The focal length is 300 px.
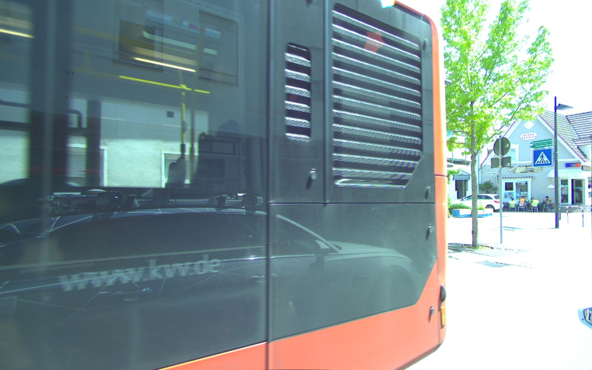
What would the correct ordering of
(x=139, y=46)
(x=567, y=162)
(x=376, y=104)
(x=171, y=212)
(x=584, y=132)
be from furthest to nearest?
1. (x=584, y=132)
2. (x=567, y=162)
3. (x=171, y=212)
4. (x=376, y=104)
5. (x=139, y=46)

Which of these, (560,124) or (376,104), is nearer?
(376,104)

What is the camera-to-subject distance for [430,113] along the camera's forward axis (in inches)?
93.6

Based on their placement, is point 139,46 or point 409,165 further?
point 409,165

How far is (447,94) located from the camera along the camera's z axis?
7.80ft

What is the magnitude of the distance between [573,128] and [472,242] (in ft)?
101

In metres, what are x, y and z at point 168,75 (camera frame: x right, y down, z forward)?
(-0.54, -0.45, 1.27)

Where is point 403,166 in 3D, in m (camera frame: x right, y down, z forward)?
(0.77, -0.14, 2.23)

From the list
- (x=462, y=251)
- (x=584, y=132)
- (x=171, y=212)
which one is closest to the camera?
(x=171, y=212)

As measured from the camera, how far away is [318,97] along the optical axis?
172cm

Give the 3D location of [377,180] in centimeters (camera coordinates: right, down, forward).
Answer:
(54, -5, 207)

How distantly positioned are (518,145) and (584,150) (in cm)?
501

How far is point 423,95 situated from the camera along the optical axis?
2.32 metres

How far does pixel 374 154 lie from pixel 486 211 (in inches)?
849

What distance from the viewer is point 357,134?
6.14 feet

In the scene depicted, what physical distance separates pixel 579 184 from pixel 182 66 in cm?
3483

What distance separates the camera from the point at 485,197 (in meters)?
26.8

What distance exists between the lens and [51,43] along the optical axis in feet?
3.54

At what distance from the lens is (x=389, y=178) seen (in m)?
2.07

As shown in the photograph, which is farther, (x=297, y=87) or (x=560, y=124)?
(x=560, y=124)

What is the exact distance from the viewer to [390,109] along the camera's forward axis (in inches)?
83.5

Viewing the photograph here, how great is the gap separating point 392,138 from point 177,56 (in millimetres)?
1487

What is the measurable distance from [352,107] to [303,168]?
478 millimetres
